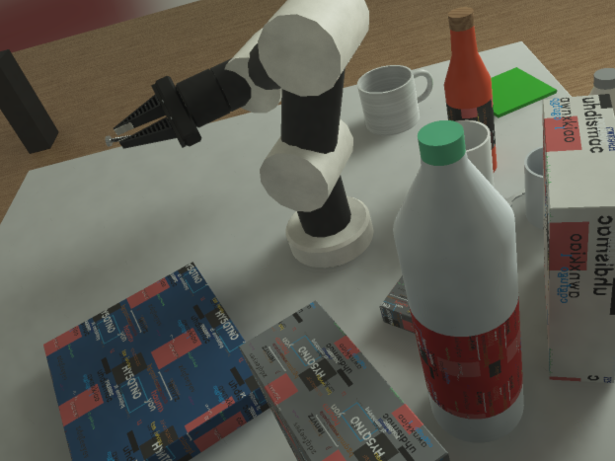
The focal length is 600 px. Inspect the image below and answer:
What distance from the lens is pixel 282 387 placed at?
0.396m

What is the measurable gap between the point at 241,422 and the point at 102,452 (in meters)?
0.139

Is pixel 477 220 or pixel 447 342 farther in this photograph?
pixel 447 342

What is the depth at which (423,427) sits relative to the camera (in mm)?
349

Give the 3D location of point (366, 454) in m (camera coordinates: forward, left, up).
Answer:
(0.346, -0.034, -0.128)

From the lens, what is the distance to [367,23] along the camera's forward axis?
24.85 inches

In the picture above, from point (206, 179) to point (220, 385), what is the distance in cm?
46.6

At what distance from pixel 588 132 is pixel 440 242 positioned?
7.73 inches

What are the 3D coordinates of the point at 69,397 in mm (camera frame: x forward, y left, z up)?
(675, 262, -184)

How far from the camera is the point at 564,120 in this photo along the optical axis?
522mm

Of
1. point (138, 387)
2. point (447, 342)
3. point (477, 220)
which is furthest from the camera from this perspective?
point (138, 387)

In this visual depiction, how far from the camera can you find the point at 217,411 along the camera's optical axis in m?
0.610

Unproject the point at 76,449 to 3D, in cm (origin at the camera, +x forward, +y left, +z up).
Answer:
(61.9, 23.3, -22.2)

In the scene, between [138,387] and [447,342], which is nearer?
[447,342]

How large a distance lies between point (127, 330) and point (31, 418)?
14.7 centimetres

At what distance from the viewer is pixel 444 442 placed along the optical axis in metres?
0.562

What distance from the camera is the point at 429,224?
0.408m

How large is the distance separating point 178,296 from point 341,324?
8.21 inches

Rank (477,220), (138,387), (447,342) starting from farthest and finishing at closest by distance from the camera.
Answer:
(138,387), (447,342), (477,220)

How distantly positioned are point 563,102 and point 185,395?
0.473 m

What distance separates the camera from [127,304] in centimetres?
76.9

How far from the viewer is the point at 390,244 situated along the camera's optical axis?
2.572ft
